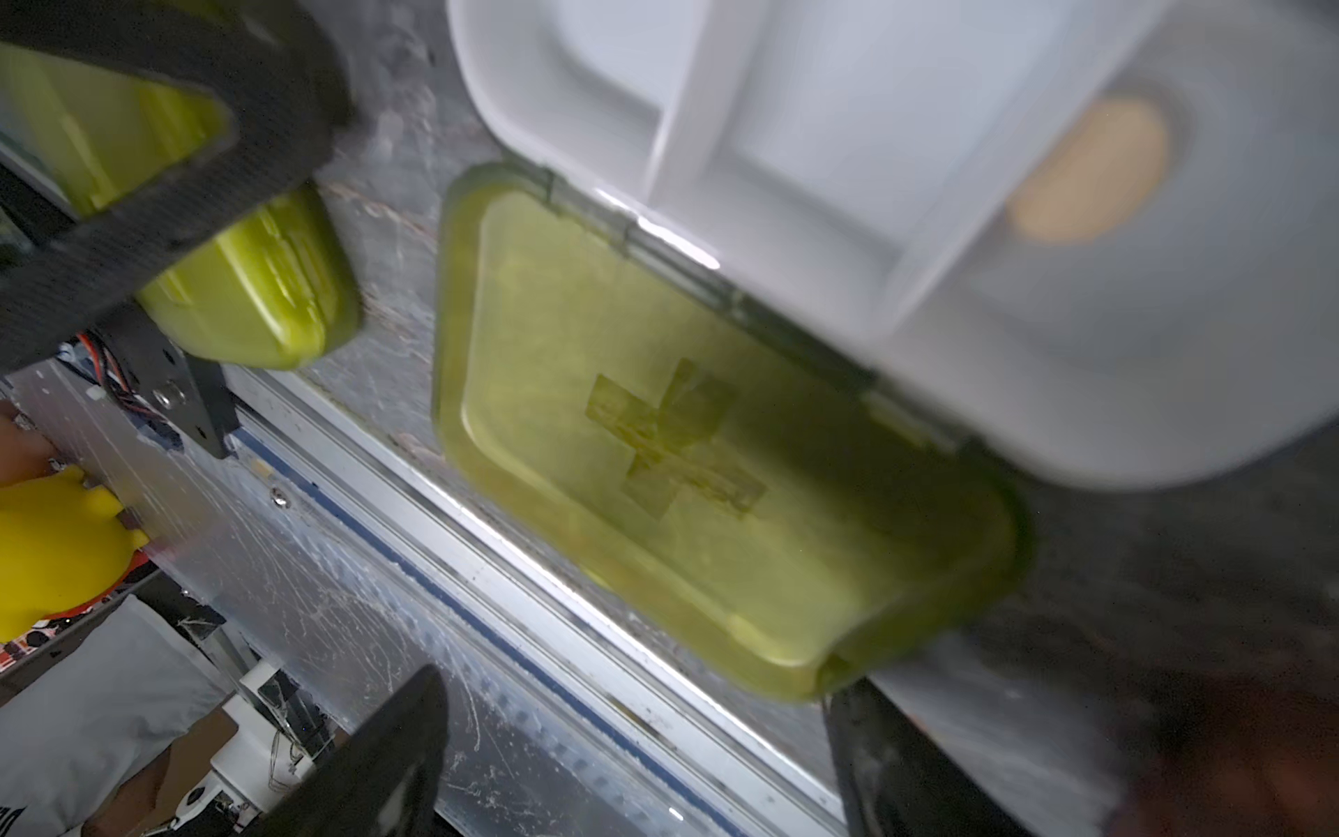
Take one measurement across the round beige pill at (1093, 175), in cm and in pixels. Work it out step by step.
Actual size ≈ 1.0 cm
Opposite edges: (1058, 143), (1135, 212)
Size in the image = sqrt((1135 - 1058)^2 + (212 - 143)^2) = 103 px
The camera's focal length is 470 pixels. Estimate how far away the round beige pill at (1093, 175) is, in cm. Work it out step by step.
Distance = focal length * actual size / size in the image = 470 * 1.0 / 103 = 4.6 cm
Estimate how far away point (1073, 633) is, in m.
0.074
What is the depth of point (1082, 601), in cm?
7.1
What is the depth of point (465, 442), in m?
0.125
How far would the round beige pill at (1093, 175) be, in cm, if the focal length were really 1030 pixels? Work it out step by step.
Distance = focal length * actual size / size in the image = 1030 * 1.0 / 103 = 10.0 cm
